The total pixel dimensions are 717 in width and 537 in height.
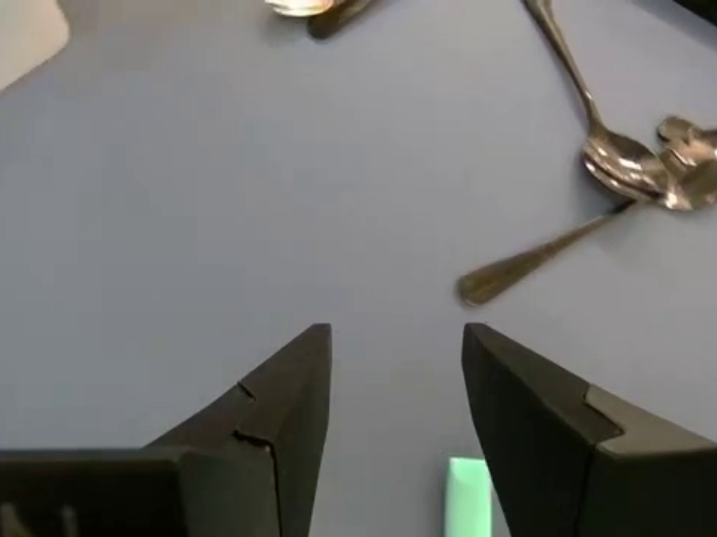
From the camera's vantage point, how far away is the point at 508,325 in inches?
9.60

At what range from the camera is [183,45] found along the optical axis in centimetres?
31.0

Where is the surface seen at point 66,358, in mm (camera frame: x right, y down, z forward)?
(-149, 46, 248)

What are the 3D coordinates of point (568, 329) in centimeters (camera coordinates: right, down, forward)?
(10.5, 3.1, 24.2)

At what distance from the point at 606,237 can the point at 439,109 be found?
0.12m

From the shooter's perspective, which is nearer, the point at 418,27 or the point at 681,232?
the point at 681,232

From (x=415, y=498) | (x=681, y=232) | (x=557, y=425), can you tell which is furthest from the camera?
(x=681, y=232)

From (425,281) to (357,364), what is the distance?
0.06m

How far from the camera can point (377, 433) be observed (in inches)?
9.07

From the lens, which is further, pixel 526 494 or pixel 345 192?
pixel 345 192

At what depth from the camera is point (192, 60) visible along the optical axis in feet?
1.00

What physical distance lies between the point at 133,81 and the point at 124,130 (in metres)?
0.04

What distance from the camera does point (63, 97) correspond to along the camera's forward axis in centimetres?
30.1

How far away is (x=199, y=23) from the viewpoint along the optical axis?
31.6 centimetres

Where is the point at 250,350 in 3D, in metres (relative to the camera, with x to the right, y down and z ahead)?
(-0.054, 0.042, 0.246)

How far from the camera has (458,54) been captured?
29.9 centimetres

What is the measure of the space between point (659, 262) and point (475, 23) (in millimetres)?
183

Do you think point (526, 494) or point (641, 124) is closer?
point (526, 494)

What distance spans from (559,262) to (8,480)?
0.839 feet

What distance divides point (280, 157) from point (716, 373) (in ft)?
0.83

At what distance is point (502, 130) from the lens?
28.0 cm

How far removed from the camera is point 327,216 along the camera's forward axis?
268 millimetres

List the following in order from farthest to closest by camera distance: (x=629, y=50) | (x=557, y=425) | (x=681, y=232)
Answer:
1. (x=629, y=50)
2. (x=681, y=232)
3. (x=557, y=425)
